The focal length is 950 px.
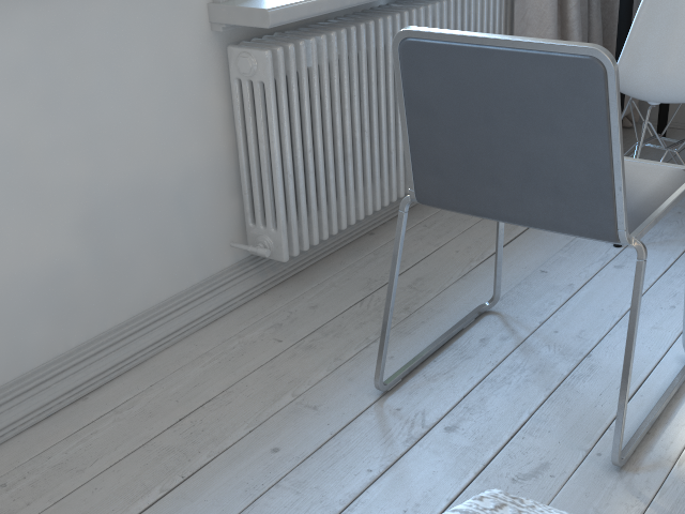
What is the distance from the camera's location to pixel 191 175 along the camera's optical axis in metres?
2.37

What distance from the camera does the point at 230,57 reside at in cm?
236

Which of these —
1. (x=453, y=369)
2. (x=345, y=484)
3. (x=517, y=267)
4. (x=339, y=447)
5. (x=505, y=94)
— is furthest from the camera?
(x=517, y=267)

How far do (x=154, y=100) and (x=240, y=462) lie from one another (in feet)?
2.84

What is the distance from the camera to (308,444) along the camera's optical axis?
1911mm

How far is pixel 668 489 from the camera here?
5.60ft

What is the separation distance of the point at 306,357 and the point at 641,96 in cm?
121

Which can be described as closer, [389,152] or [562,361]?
[562,361]

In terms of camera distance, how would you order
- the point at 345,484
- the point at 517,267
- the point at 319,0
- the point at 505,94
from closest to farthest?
the point at 505,94
the point at 345,484
the point at 319,0
the point at 517,267

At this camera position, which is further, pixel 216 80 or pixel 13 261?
pixel 216 80

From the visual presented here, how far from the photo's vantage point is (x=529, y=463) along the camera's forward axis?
1810 millimetres

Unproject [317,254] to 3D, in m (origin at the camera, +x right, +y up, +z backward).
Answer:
(-0.07, 0.01, -2.78)

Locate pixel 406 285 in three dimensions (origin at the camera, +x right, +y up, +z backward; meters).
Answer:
(0.17, -0.08, -2.59)

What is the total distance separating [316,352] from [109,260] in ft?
1.70

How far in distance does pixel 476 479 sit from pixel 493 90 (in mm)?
721

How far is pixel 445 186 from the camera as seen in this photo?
184 centimetres

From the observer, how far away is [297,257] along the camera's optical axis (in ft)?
8.90

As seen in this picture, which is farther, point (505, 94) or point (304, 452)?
point (304, 452)

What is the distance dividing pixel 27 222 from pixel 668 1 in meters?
1.66

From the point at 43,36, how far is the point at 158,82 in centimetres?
32

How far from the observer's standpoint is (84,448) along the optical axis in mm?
1951

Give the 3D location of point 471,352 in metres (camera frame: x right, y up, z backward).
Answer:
(0.31, -0.23, -2.22)

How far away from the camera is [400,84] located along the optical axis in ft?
5.78
